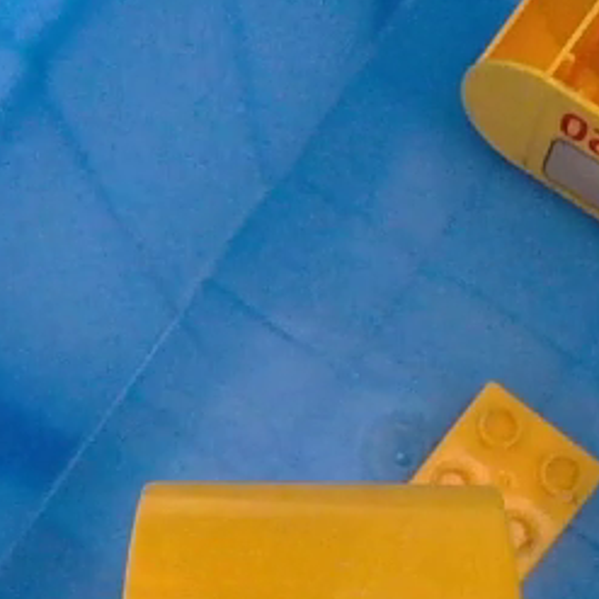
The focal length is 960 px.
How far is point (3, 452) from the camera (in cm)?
18.7
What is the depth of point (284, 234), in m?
0.228
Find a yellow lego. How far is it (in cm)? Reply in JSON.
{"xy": [500, 447], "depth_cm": 19.9}
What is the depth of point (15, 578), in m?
0.220
